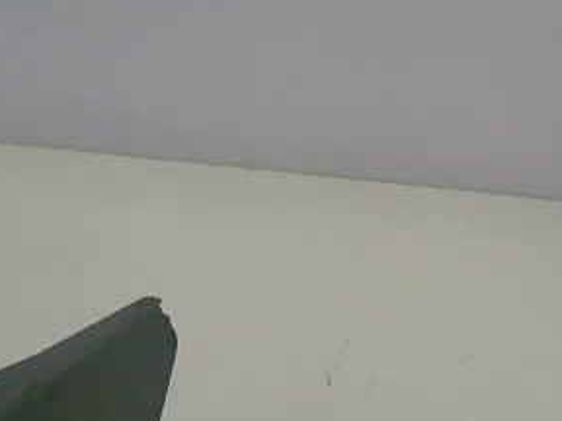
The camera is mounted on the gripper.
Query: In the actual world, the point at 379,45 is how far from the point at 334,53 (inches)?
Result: About 1.7 inches.
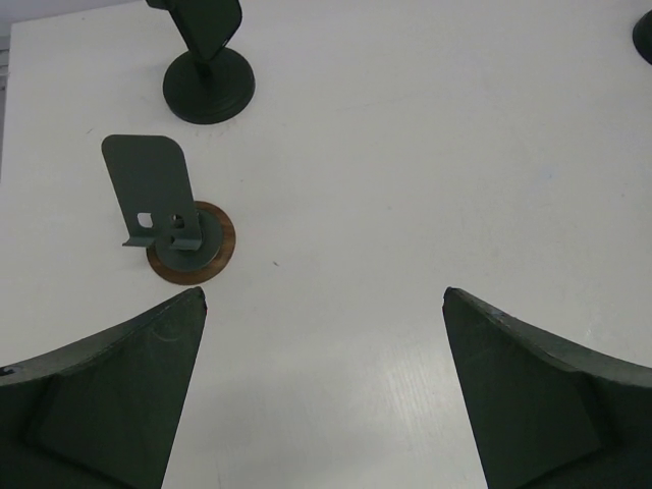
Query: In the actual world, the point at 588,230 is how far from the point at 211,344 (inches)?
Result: About 15.7 inches.
